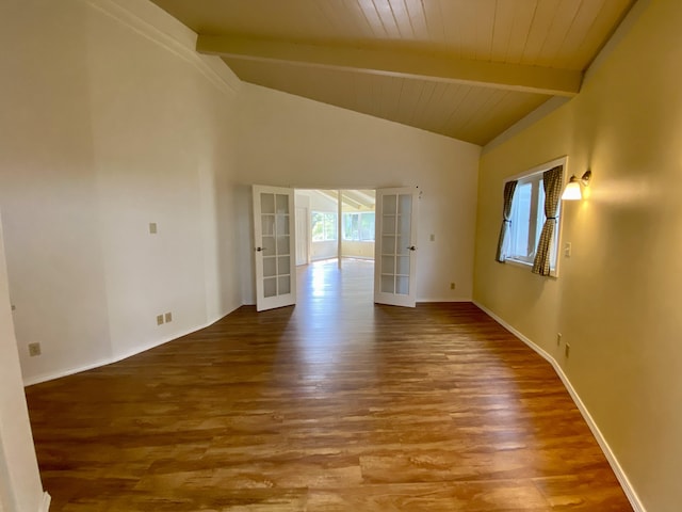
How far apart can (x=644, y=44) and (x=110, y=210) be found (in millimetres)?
4195

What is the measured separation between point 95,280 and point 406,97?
3.99m

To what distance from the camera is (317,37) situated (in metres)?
2.92

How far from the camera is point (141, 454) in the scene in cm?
184

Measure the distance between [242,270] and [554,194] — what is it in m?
4.31

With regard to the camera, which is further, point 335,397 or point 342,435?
point 335,397

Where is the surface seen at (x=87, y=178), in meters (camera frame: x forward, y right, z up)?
(2.78, -2.28, 0.70)

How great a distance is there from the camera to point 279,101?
4949 mm

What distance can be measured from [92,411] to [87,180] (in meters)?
1.94

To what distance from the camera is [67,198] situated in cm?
268

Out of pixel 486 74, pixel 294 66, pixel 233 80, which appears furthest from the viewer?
pixel 233 80

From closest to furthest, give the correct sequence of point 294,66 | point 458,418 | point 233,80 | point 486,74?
point 458,418 < point 486,74 < point 294,66 < point 233,80

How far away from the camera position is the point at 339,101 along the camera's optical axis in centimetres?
475

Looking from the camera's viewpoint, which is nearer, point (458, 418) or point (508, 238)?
point (458, 418)

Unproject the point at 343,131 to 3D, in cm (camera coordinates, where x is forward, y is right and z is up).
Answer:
(508, 4, 205)

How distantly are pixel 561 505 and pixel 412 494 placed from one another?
28.6 inches

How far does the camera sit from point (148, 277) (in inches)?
131

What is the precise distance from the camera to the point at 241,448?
1.89 m

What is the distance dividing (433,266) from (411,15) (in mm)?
3733

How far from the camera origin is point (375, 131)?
5.09m

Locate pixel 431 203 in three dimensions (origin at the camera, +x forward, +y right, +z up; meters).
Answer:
(5.17, 1.51, 0.89)

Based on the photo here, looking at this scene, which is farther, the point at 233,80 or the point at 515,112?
the point at 233,80

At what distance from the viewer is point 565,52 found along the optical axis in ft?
7.83
